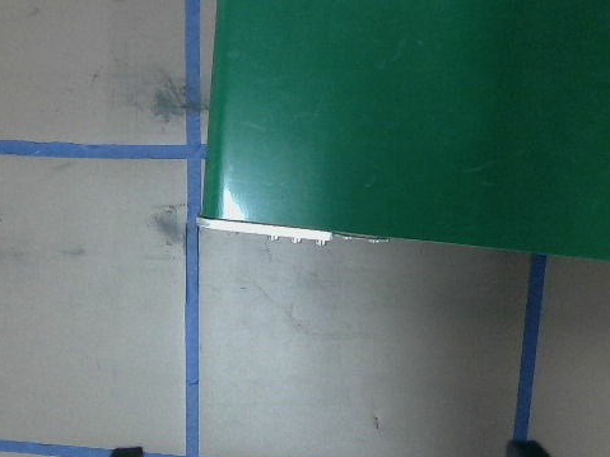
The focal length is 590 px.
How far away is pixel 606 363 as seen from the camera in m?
0.418

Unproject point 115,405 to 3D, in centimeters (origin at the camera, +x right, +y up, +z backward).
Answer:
(-14.6, -13.6, -44.4)

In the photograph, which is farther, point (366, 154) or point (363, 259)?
point (363, 259)

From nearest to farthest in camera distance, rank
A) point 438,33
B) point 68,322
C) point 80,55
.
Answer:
point 438,33
point 80,55
point 68,322

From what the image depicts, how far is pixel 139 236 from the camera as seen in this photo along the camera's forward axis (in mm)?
425

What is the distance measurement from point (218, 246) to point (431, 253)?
150 mm

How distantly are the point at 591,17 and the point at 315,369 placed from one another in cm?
28.2

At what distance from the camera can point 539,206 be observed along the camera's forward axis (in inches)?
13.25

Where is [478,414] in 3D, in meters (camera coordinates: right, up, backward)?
(0.125, -0.134, -0.429)

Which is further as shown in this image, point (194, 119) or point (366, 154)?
point (194, 119)

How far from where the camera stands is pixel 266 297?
1.397 feet

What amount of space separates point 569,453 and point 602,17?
0.296 meters

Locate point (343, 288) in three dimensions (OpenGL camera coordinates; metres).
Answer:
(0.027, -0.043, -0.422)

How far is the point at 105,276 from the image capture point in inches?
16.96

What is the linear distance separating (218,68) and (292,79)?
0.043 meters

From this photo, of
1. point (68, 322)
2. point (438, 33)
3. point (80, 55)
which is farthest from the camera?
point (68, 322)

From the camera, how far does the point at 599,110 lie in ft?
1.088

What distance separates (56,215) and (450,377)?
0.310 m

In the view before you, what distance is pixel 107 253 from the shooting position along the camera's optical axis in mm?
428

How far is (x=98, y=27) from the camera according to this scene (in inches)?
16.02

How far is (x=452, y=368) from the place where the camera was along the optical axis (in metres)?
0.425

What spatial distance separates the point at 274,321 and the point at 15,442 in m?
0.233

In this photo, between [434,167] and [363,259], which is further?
[363,259]
